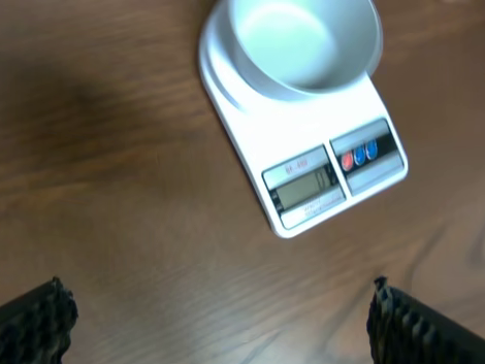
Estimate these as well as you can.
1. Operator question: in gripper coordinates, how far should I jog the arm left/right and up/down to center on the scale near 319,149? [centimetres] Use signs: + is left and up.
[-8.5, -3.1]
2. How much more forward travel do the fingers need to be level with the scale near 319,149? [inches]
8.4
